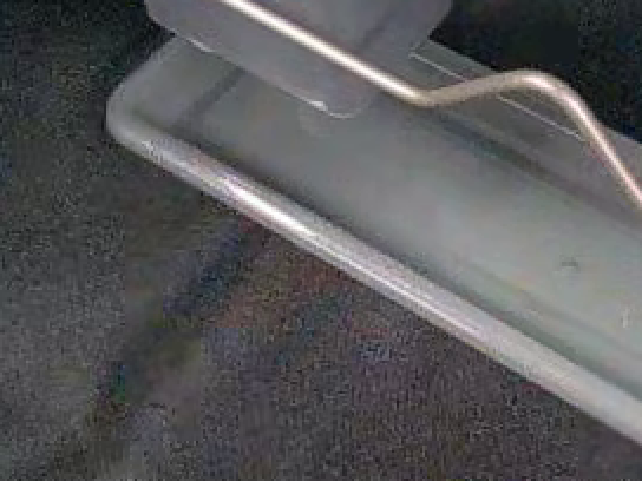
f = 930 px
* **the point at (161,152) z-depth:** 9.0 in
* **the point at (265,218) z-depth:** 8.6 in
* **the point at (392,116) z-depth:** 9.4 in
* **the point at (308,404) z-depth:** 8.4 in
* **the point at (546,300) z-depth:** 8.3 in
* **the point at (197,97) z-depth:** 9.7 in
